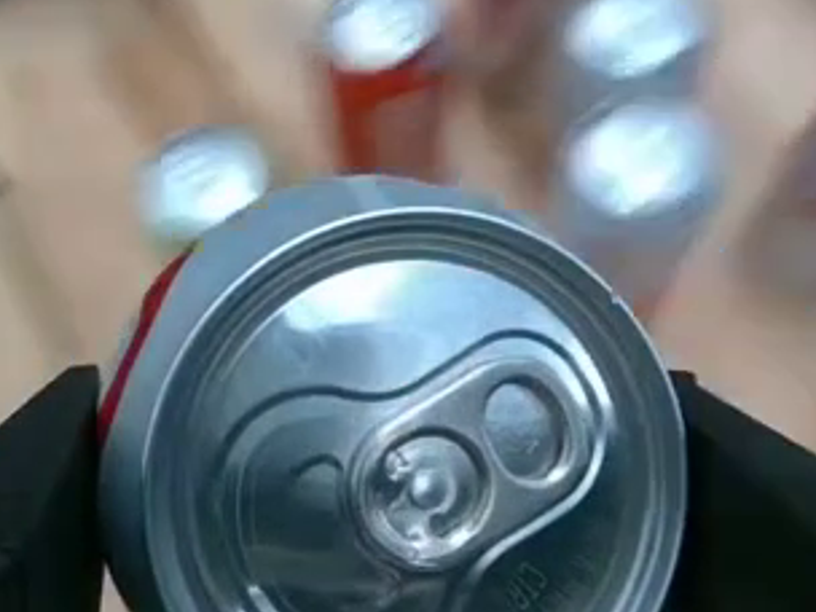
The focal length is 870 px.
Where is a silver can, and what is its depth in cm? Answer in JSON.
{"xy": [640, 186], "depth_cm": 33.9}
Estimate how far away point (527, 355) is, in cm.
9.1
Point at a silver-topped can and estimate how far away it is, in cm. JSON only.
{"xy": [640, 33], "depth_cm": 36.9}
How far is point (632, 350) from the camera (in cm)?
9.0
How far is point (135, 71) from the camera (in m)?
0.560
